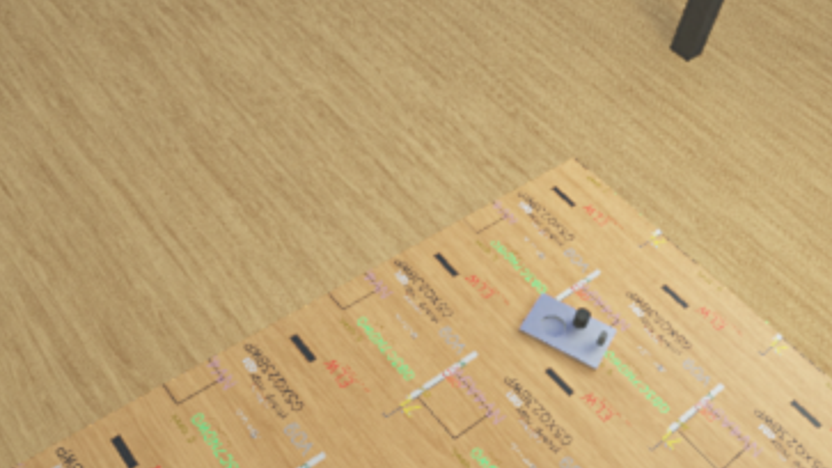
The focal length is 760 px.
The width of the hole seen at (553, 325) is 1.2 in.
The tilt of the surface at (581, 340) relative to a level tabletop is 1 degree.
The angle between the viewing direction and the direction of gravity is 41 degrees.
